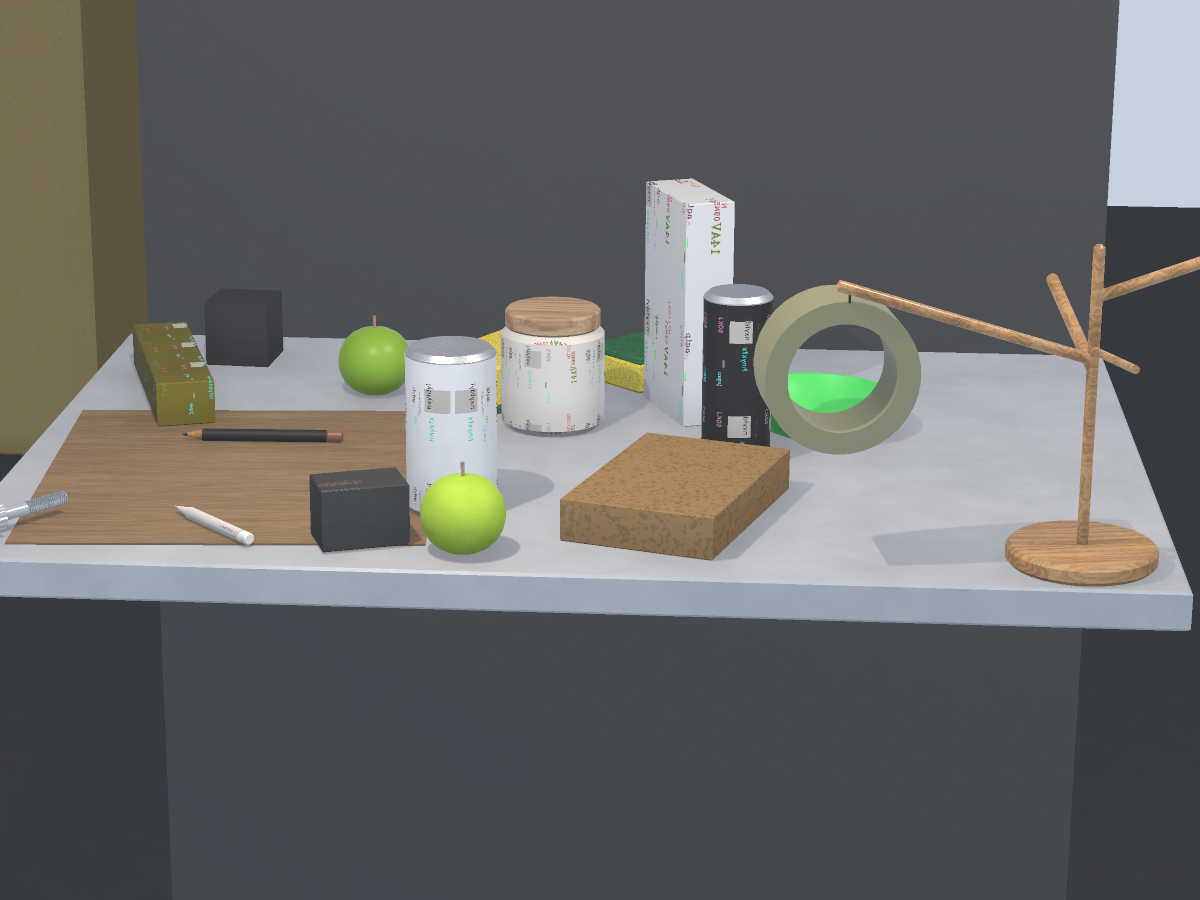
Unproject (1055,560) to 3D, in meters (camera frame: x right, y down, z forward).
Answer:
(0.310, 0.075, 1.941)

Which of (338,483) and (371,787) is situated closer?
(338,483)

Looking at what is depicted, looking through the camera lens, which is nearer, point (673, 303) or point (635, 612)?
point (635, 612)

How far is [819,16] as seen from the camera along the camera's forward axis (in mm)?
2551

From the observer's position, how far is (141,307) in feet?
16.251

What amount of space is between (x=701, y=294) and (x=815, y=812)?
0.717 meters

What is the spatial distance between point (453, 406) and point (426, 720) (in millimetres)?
810

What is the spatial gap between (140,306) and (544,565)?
3.091 m

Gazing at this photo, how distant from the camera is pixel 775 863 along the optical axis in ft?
9.177

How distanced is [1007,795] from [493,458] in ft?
2.973

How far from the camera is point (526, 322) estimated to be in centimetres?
223.4

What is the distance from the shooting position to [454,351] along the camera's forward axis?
2033 millimetres

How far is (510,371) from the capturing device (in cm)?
225.3

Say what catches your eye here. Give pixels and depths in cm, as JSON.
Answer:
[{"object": "block", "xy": [243, 327], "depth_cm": 244.3}, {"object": "can", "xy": [449, 411], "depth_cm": 202.7}]

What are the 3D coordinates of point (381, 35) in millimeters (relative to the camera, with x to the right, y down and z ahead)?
(-198, -376, 2582)

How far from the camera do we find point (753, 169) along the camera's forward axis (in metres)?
2.596

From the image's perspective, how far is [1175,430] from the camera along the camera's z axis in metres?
4.879
